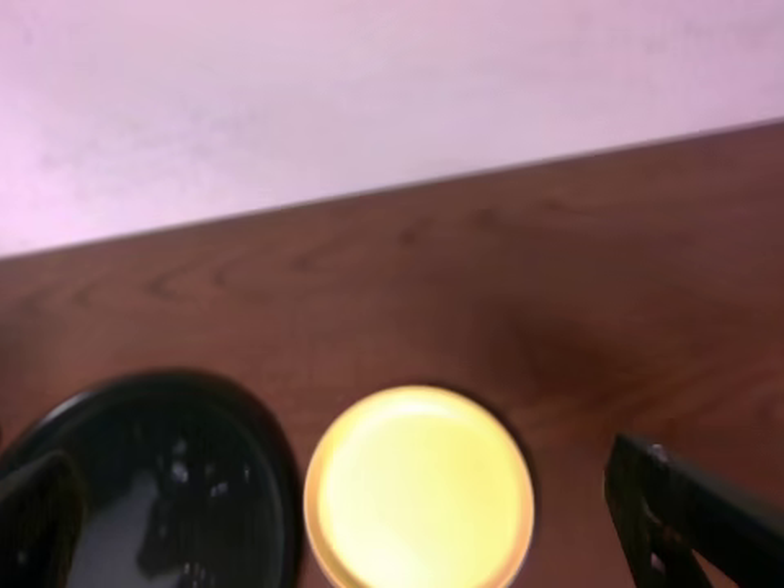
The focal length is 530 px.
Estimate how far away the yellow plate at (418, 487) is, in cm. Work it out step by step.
True size ≈ 18.6 cm
Edge pixels: (306, 486), (531, 486)
Size in the image = 531 - 306 = 225 px
Depth = focal length · true size / size in the image = 530 · 18.6 / 225 = 43.8 cm
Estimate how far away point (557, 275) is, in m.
0.55
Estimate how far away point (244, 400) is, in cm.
55.8
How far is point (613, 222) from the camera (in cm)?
57.6
